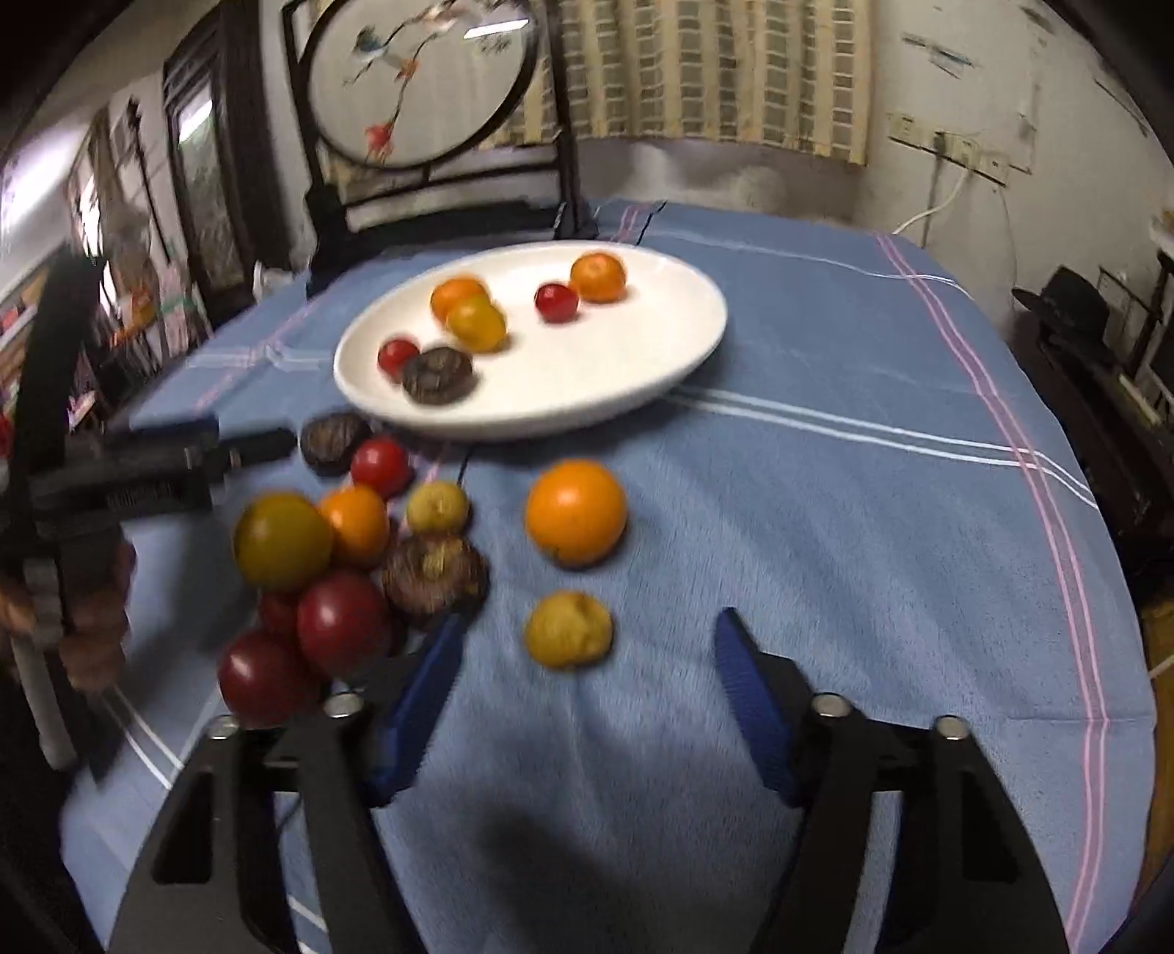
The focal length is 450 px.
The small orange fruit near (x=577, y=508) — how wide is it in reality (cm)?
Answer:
~3.8 centimetres.
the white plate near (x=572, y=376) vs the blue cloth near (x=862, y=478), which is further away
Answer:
The white plate.
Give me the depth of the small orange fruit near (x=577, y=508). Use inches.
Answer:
~6.3 inches.
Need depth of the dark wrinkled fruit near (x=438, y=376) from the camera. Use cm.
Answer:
~23.5 centimetres.
